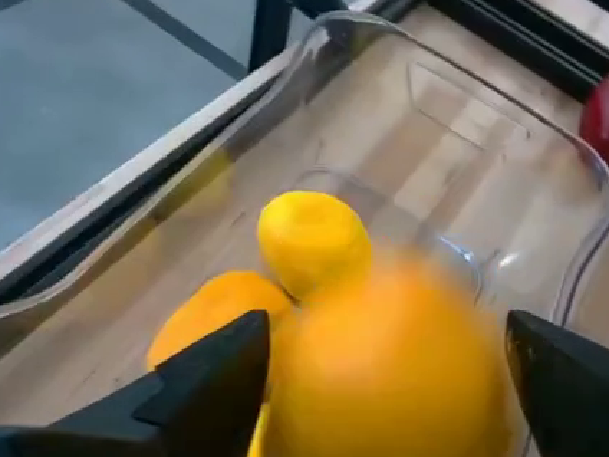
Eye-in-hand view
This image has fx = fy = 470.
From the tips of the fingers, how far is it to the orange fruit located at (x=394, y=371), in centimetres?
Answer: Measured at the fingertips, my distance to the orange fruit located at (x=394, y=371) is 1.8 cm.
